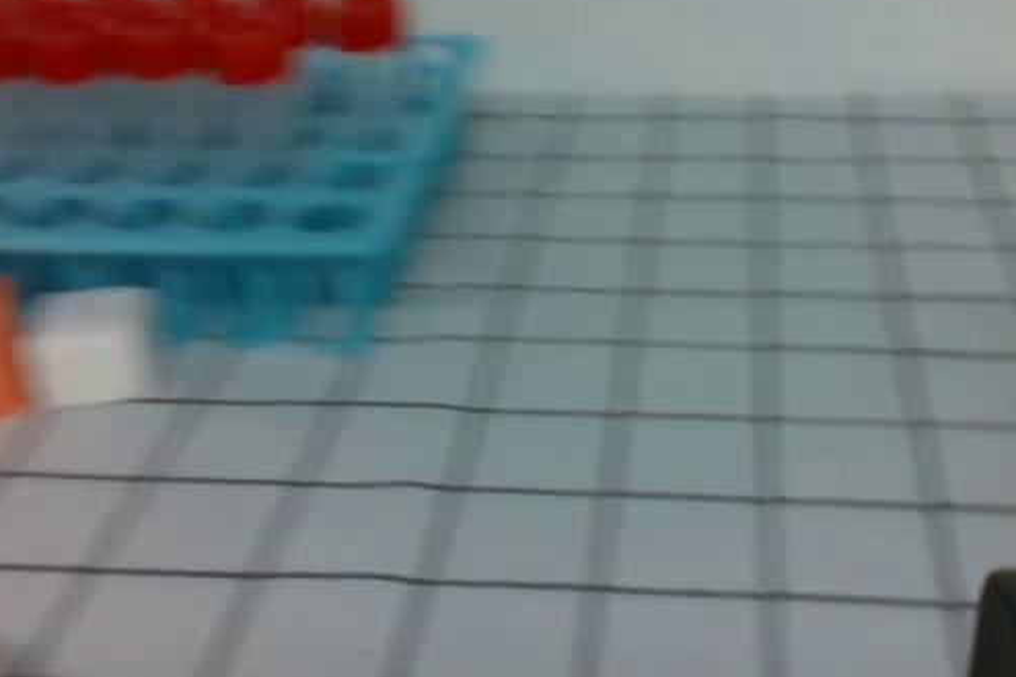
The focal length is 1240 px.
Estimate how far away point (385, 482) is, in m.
0.36
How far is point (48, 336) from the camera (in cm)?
38.2
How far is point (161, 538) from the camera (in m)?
0.34
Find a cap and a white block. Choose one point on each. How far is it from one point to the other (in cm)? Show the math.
Cap: pixel (373, 11), depth ≈ 42.6 cm
White block: pixel (85, 354), depth ≈ 38.4 cm
Gap across the image ≈ 14.2 cm
Depth gap = 42.6 - 38.4 = 4.2 cm
Straight-line distance = √(gap across the image² + depth gap²) = √(14.2² + 4.2²) = 14.8 cm
